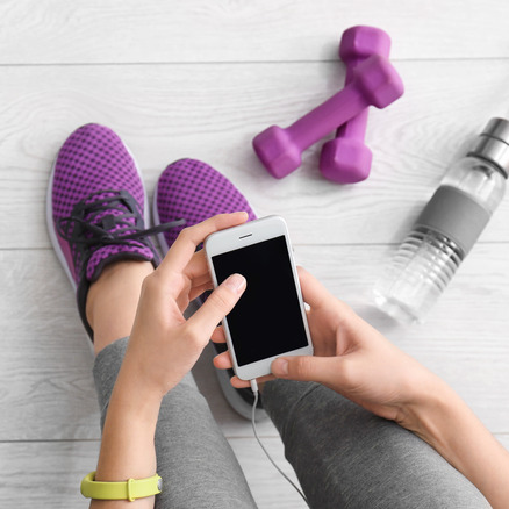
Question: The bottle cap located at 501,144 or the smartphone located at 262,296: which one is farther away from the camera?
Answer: bottle cap

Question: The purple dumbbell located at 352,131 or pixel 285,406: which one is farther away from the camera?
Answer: purple dumbbell located at 352,131

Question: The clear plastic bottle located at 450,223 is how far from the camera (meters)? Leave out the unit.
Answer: 0.977

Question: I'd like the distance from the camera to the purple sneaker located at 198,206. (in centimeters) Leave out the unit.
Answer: 101.5

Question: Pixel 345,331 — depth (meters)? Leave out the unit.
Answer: 0.811

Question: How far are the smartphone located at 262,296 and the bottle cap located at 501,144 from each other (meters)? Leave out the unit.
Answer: 0.337

